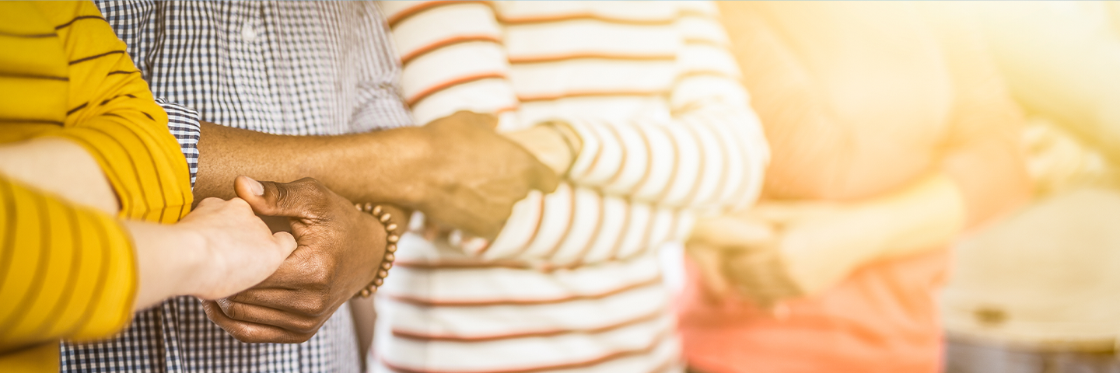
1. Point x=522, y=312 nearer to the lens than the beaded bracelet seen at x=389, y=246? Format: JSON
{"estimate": false}
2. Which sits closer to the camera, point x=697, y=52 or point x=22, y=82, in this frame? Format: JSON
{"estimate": "point x=22, y=82"}
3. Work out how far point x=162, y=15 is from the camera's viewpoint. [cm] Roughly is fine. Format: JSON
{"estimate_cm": 46}
